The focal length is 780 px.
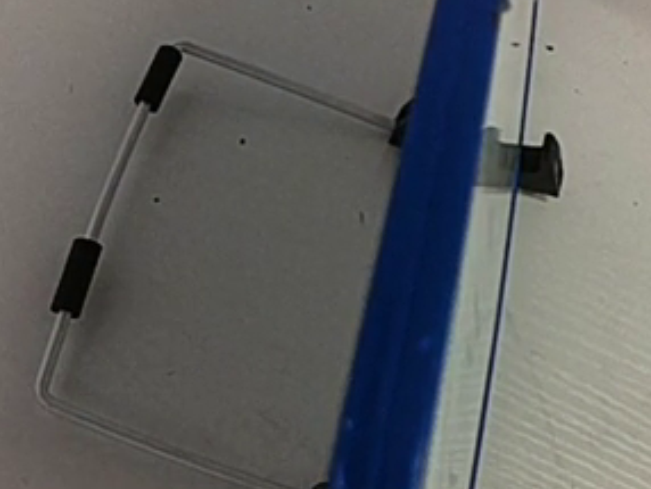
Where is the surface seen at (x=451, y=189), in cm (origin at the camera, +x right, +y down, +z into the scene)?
(0.9, -0.4, 5.5)

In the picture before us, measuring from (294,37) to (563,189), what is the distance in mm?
136

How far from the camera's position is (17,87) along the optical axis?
299 mm

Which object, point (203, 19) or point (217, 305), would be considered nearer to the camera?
point (217, 305)

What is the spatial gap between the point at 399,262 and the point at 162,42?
293mm

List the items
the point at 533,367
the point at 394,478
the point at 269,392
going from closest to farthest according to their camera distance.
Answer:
the point at 394,478
the point at 269,392
the point at 533,367

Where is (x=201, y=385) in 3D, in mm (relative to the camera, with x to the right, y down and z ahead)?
(-43, 48, 261)

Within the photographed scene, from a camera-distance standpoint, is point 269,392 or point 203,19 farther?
point 203,19

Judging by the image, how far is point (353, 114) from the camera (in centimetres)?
32.2

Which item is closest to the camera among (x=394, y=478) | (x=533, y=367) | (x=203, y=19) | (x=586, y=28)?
(x=394, y=478)

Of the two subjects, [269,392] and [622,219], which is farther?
[622,219]

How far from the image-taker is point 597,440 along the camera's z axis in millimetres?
278

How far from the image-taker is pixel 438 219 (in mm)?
53

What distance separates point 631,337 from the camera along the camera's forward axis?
0.300 metres

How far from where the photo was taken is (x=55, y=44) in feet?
1.020

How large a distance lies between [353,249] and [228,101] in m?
0.081

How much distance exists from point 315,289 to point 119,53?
132 millimetres

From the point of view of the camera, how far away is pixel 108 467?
243mm

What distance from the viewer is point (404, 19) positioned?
0.352 meters

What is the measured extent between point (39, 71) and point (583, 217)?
0.239 metres

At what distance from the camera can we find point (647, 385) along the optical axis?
29.2 centimetres

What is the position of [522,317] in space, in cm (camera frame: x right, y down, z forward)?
(7.7, 2.9, 29.5)

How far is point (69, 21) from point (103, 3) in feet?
0.060
